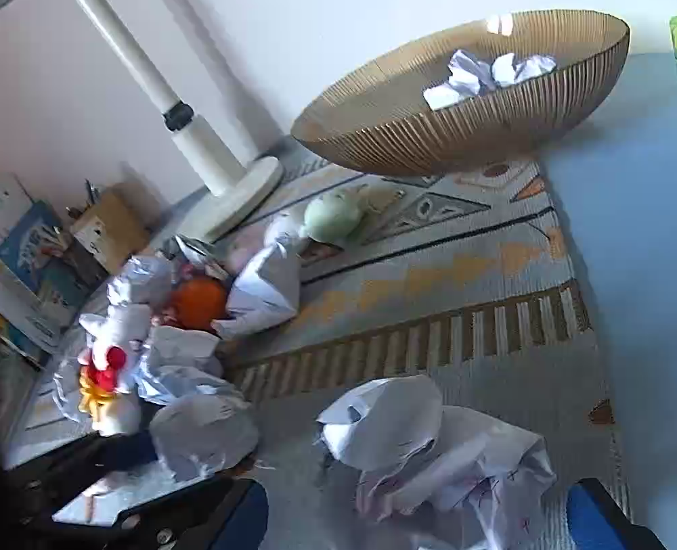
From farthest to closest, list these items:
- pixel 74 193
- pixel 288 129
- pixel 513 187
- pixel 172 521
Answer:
pixel 74 193, pixel 288 129, pixel 513 187, pixel 172 521

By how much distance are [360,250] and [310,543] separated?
186 millimetres

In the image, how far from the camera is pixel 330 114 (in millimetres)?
367

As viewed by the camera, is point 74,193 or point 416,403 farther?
point 74,193

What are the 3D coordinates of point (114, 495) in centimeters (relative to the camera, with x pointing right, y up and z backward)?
(-17.5, -14.8, -24.7)

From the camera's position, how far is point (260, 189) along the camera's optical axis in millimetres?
441

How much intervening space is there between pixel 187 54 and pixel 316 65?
173mm

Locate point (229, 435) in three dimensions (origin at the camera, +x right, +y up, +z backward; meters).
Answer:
(-0.058, -0.079, -0.199)

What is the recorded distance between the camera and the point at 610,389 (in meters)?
0.130

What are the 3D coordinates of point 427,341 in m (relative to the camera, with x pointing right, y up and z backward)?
(0.042, -0.032, -0.195)

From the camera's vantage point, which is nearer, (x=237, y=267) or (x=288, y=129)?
(x=237, y=267)

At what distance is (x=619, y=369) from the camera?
13.3cm

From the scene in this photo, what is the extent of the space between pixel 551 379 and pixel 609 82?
0.193 metres

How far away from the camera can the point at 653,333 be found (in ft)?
0.441

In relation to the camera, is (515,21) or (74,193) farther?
(74,193)

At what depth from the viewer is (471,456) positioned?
0.103m

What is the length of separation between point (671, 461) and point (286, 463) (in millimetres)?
170

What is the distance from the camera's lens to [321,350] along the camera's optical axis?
9.11 inches

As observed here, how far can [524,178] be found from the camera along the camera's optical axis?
252 millimetres

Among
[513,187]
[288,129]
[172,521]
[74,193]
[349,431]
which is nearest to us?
[349,431]

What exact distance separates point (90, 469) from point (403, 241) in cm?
22.9

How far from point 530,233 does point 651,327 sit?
0.294 ft

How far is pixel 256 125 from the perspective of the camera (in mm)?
531
